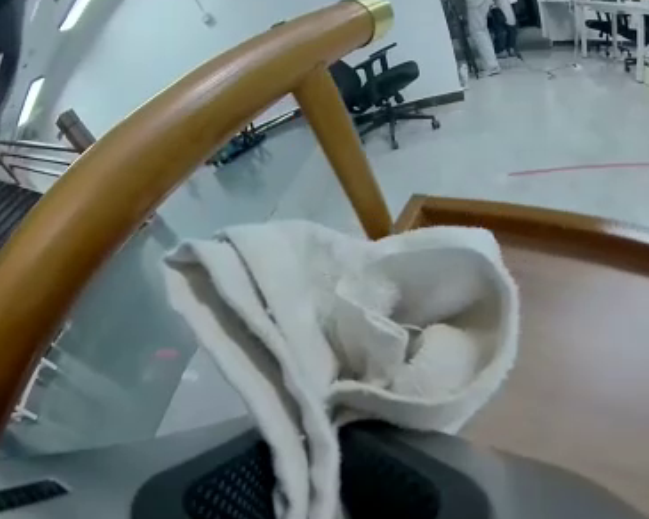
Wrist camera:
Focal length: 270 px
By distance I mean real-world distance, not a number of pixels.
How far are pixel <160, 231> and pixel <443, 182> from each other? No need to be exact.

2.2 metres

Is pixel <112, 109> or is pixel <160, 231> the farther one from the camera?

pixel <112, 109>

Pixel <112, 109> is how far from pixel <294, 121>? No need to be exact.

2.5 metres

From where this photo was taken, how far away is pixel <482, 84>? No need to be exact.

2.3 metres

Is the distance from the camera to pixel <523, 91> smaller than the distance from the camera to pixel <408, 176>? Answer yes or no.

no

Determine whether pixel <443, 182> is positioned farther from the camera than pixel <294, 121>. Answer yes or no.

no

